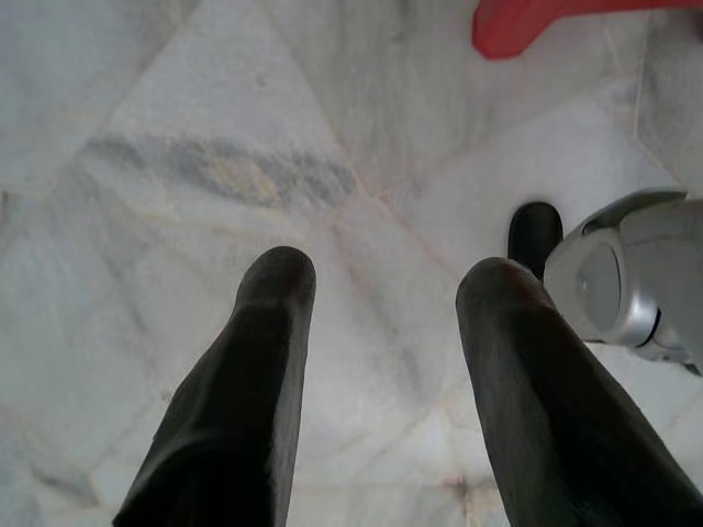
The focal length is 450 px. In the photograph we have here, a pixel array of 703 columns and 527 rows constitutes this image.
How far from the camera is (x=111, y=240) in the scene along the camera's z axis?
0.654 meters

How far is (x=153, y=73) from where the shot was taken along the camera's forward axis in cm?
61.3

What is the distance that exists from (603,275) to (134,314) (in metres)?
0.632

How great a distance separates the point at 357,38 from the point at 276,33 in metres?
0.110

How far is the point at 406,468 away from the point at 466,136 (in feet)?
1.606

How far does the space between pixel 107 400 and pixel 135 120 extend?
17.13 inches

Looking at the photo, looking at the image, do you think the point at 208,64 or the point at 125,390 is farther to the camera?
the point at 125,390

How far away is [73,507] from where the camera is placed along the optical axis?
2.411 feet

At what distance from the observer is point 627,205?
0.953 ft

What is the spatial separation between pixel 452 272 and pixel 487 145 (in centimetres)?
17.8

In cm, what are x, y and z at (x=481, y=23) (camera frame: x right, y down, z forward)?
(15.8, -29.3, 53.8)

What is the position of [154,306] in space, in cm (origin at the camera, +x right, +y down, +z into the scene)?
(-29.9, 6.7, 66.4)

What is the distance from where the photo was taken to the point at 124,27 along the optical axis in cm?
60.8

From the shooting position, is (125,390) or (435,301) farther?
(125,390)

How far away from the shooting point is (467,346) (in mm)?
100

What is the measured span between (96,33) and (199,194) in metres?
0.263

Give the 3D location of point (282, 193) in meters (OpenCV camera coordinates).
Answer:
(-0.098, -0.096, 0.620)

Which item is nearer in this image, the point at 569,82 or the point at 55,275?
the point at 569,82

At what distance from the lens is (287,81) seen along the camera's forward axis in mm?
600

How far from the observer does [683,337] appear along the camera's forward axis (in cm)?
21.5

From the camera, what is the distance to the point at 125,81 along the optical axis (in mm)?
618
